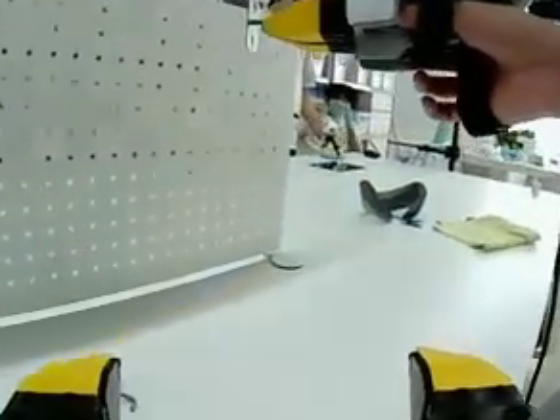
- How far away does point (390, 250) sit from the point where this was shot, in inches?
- ~29.4 inches
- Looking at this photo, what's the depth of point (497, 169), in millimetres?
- ~3051 millimetres
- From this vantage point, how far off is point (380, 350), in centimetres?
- ~42.3 centimetres
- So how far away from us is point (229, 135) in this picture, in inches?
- ~20.7 inches
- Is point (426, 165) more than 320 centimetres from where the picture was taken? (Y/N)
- N
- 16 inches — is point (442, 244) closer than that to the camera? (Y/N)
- N
